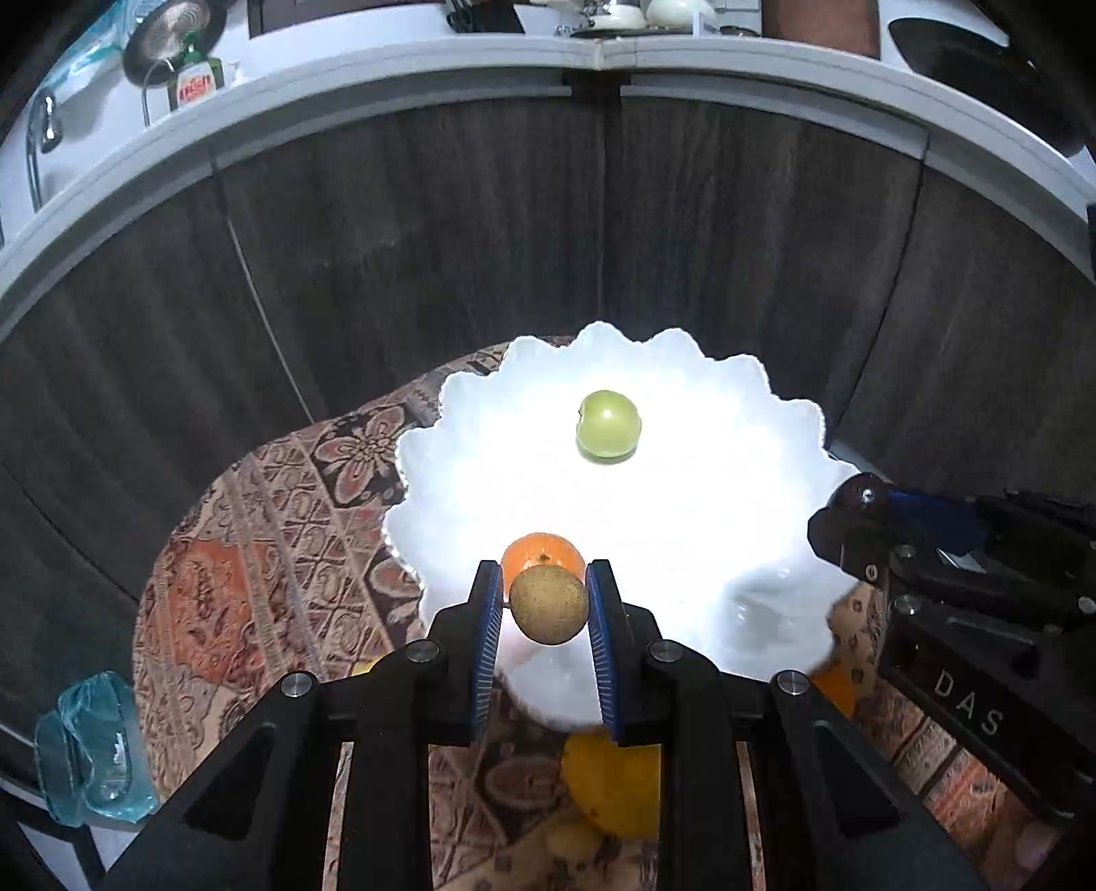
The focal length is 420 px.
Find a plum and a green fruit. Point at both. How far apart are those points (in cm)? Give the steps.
Plum: pixel (860, 495), depth ≈ 11.7 cm
Green fruit: pixel (608, 425), depth ≈ 28.5 cm
Difference across the image ≈ 7.7 cm
Depth difference = 28.5 − 11.7 = 16.8 cm
Distance = √(difference across the image² + depth difference²) = √(7.7² + 16.8²) = 18.5 cm
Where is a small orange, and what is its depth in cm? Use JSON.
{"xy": [542, 549], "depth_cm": 21.9}
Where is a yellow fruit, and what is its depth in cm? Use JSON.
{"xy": [614, 789], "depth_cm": 14.6}
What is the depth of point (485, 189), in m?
0.397
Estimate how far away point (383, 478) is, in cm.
31.7
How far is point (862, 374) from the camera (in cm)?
32.2
